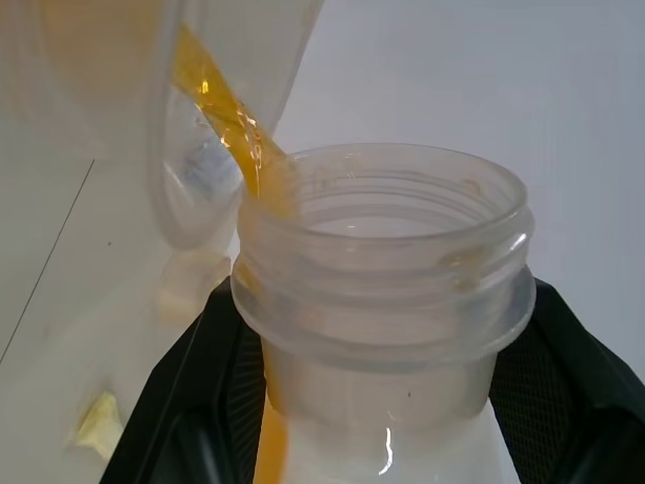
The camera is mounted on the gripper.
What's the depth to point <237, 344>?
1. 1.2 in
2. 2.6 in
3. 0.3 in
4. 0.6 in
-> 2
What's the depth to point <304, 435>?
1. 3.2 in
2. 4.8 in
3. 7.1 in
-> 1
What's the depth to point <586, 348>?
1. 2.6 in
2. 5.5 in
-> 1
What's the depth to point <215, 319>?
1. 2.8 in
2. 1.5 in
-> 1
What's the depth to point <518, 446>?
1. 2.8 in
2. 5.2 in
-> 1
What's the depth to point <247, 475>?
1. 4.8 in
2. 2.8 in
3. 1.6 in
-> 2
